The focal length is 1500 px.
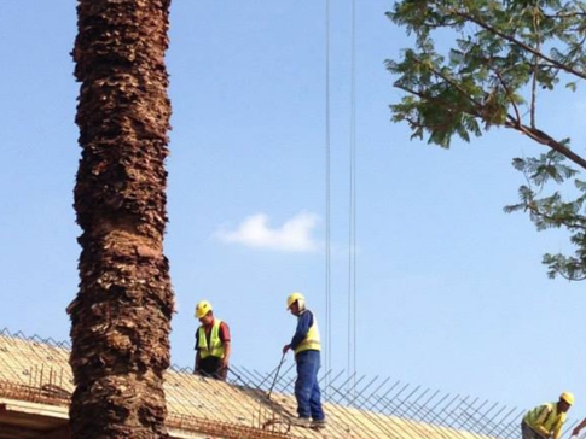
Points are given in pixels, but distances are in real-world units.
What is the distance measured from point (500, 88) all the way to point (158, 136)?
5.24 metres

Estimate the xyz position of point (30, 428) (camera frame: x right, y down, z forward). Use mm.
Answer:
(-3032, 2427, 17524)

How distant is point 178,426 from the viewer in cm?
1795

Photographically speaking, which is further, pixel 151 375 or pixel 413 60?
pixel 413 60

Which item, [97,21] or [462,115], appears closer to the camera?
[97,21]

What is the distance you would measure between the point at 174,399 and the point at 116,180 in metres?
9.34

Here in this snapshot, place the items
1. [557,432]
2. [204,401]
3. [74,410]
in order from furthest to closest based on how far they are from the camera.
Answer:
[557,432], [204,401], [74,410]

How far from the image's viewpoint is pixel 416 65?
16071 millimetres

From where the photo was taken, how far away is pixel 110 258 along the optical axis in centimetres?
1091

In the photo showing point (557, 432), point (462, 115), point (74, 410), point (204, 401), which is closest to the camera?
point (74, 410)

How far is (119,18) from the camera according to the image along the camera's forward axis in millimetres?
11710

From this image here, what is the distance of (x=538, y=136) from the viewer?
15309 millimetres

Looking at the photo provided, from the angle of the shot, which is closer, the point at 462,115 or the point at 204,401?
the point at 462,115

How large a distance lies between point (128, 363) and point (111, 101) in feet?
6.75

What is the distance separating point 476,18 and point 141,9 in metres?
5.14

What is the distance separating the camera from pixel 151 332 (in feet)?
35.8

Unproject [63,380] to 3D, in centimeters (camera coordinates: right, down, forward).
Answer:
(-289, 203, 1907)

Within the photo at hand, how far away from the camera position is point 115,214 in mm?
11073

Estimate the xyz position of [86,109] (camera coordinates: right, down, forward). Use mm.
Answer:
(-1569, -840, 11524)

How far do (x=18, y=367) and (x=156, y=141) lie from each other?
28.1 ft

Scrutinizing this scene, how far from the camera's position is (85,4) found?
38.9 feet

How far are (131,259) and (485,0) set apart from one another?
20.4ft

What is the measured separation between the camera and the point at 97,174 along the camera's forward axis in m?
11.1
